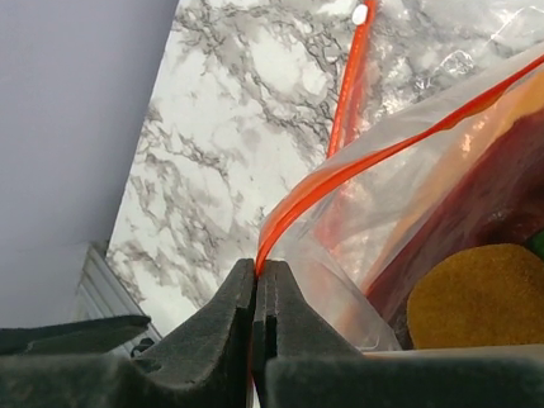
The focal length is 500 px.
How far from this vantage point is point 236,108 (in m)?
0.511

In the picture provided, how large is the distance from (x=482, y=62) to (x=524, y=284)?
6.24 inches

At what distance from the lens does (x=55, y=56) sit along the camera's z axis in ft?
1.872

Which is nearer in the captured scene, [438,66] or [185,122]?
[438,66]

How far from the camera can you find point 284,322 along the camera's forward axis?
0.094 m

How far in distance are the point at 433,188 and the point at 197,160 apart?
33.5cm

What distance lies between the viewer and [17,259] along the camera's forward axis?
0.672m

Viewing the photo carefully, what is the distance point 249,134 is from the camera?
496 mm

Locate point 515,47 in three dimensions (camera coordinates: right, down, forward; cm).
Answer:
(15.6, -10.1, 31.5)

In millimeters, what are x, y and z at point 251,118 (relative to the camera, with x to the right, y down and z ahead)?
(-20, -84, 493)

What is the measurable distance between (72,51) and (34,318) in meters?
0.397

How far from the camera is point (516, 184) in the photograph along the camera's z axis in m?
0.262

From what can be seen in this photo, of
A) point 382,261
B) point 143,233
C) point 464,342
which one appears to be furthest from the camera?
point 143,233

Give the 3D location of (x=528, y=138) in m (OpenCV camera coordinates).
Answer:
(0.134, -0.034, 0.256)

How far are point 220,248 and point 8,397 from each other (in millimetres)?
495

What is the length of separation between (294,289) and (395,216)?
0.177 metres

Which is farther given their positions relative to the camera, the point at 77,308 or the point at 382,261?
the point at 77,308

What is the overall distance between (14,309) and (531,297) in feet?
2.244

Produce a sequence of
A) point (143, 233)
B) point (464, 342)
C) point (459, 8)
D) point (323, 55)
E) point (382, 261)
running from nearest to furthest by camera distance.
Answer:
point (464, 342) → point (382, 261) → point (459, 8) → point (323, 55) → point (143, 233)

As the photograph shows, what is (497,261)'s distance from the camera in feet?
0.831

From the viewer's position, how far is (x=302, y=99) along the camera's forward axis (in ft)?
1.463

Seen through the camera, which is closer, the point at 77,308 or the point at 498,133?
the point at 498,133

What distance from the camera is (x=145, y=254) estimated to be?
0.632m
